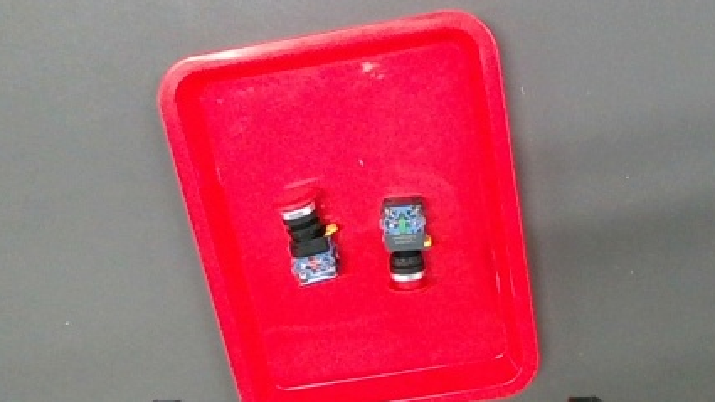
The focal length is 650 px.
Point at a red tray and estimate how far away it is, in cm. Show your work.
Position in the image: (360, 116)
Edge pixels: (200, 251), (517, 196)
Size in the image = √((517 - 200)² + (251 - 196)²) = 322 px
True size ≈ 26.5 cm
Depth = focal length × true size / size in the image = 650 × 26.5 / 322 = 53.5 cm
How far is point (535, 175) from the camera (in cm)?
54.9
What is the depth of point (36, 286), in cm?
57.2
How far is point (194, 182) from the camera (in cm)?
52.3
